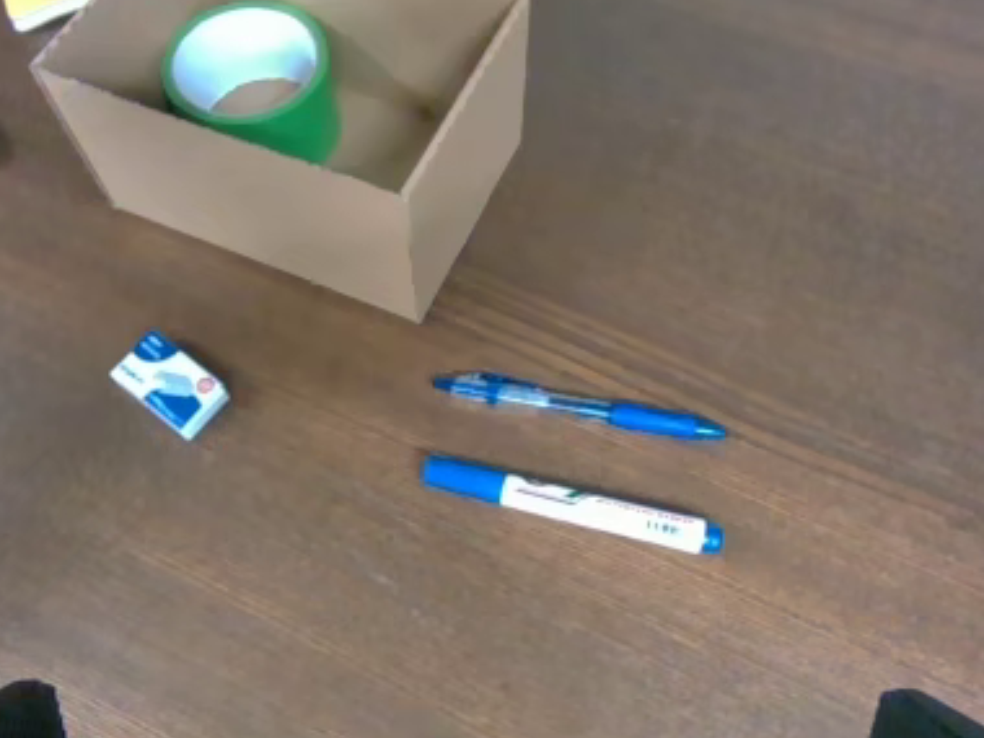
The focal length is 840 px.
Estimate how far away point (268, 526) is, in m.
0.395
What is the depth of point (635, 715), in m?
0.359
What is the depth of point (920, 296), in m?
0.442
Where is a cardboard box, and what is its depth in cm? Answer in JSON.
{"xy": [358, 223], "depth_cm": 37.4}
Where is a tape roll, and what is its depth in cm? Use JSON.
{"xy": [255, 42], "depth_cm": 47.0}
